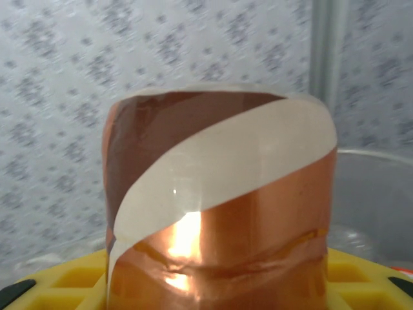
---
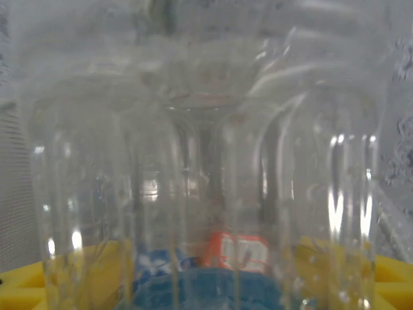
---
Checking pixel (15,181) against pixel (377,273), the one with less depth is pixel (377,273).
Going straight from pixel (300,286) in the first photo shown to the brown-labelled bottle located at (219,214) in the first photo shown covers 2.6 centimetres.
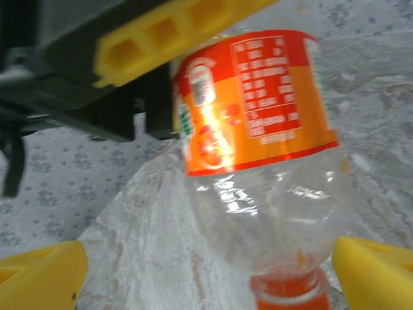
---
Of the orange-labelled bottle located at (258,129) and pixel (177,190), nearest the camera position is the orange-labelled bottle located at (258,129).
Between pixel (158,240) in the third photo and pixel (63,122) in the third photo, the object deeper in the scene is pixel (158,240) in the third photo.
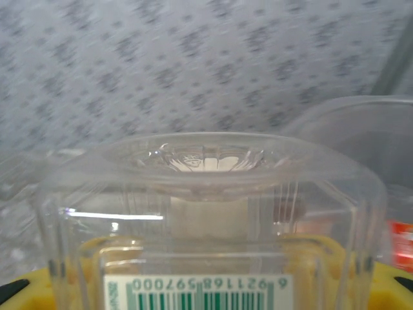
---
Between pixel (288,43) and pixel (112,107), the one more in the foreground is pixel (288,43).
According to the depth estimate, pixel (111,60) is 46.2 centimetres from the camera.
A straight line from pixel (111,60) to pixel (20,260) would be 40.4 centimetres long.
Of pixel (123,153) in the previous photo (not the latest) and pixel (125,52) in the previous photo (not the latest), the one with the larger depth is pixel (123,153) in the previous photo (not the latest).
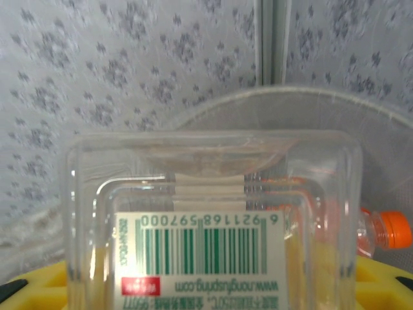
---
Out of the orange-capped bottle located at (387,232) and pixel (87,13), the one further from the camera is pixel (87,13).
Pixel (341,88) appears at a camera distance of 31.7 centimetres.
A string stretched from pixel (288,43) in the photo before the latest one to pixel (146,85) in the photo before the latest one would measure 28.0 centimetres.
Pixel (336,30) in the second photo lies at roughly 17.8 centimetres from the camera.
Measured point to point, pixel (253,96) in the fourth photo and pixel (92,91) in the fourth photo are 33.5 centimetres apart.
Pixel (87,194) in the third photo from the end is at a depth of 63.7 centimetres.
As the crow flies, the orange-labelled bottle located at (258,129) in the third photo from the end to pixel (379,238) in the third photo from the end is 25.9 centimetres.
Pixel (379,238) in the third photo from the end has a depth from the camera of 25.7 centimetres.
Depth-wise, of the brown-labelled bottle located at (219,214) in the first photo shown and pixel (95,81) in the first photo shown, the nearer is the brown-labelled bottle located at (219,214) in the first photo shown.
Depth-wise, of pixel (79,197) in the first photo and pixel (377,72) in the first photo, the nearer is pixel (377,72) in the first photo.
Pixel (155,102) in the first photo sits 6.5 centimetres from the camera.
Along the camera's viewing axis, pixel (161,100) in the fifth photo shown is 45.9 centimetres out.
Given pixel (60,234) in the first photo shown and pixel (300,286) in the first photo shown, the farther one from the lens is pixel (60,234) in the first photo shown.
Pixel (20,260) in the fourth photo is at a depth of 45.8 centimetres.
